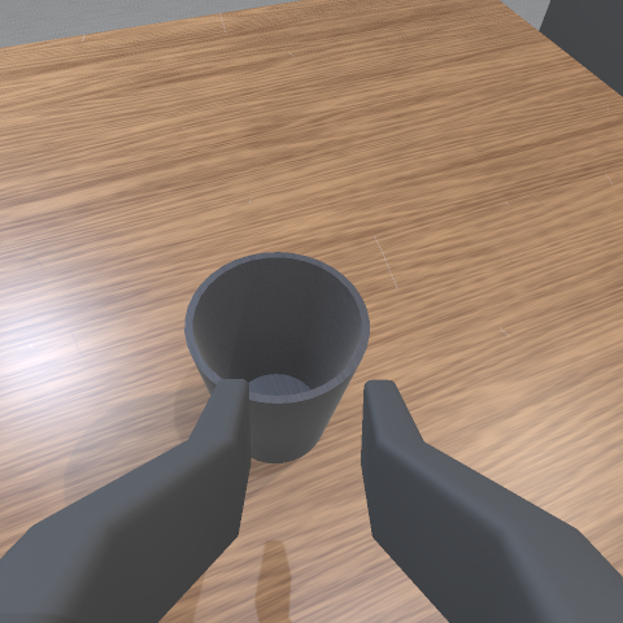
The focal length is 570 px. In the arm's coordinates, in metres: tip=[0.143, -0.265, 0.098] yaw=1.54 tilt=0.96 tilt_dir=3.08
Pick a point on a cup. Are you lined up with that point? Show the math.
Cup: pixel (279, 344)
Where the gripper would land if lowered straight down: (289, 565)
Error right in the picture ≈ -0.008 m
Error up in the picture ≈ 0.092 m
Picture right, in the arm's axes = (cos(yaw), sin(yaw)) = (cos(1.54), sin(1.54)) = (0.031, 1.000)
Picture up, in the arm's axes = (-sin(yaw), cos(yaw)) = (-1.000, 0.031)
Move = error right · picture right + error up · picture up = -0.008 · (0.031, 1.000) + 0.092 · (-1.000, 0.031) = (-0.092, -0.005) m
Target = tip + move = (0.143, -0.265) + (-0.092, -0.005) = (0.051, -0.270) m
Distance to move = √((-0.092)² + (-0.005)²) = 0.092 m
Lined up (within 0.02 m)? 0.092 ≥ 0.02, so no
